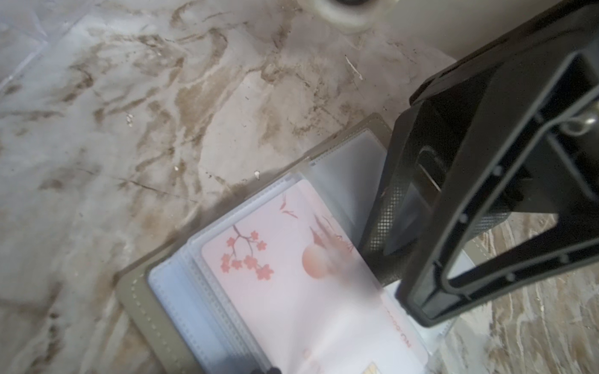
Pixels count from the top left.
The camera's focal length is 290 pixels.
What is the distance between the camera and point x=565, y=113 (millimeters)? 87mm.
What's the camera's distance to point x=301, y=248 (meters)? 0.111m.
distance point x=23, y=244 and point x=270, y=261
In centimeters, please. 8.1cm.
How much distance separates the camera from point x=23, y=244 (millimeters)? 81mm.
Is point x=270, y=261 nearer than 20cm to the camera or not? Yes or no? Yes.
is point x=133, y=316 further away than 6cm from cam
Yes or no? Yes.
